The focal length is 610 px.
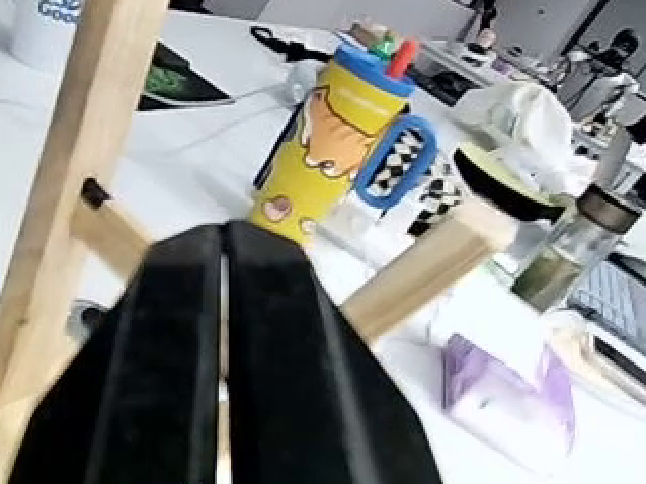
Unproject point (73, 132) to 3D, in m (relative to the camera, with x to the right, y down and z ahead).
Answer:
(-0.084, -0.037, 0.196)

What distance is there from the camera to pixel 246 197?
2.325 ft

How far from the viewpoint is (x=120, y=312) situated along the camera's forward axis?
0.071 meters

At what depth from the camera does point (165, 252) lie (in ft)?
0.272

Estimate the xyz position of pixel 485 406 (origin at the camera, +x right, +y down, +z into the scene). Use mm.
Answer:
(129, 135, 549)

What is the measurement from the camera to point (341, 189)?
616mm

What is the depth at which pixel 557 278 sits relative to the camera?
0.807m

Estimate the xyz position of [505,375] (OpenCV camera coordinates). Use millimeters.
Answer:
(144, 108, 543)

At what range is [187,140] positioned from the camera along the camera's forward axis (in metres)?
0.751

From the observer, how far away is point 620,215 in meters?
0.763

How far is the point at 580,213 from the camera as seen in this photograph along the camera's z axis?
2.575 feet

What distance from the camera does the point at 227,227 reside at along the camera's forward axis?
91 mm
